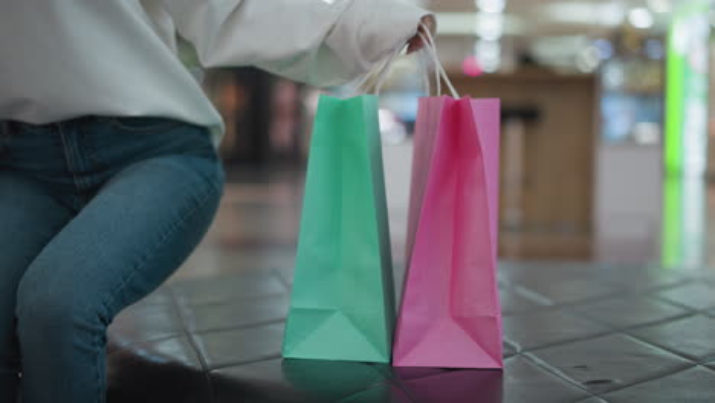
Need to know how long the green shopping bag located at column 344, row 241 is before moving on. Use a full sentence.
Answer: The real-world length of the green shopping bag located at column 344, row 241 comes to approximately 1.0 feet.
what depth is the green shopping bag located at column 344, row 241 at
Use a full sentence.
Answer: The estimated depth of the green shopping bag located at column 344, row 241 from the camera is 4.2 feet.
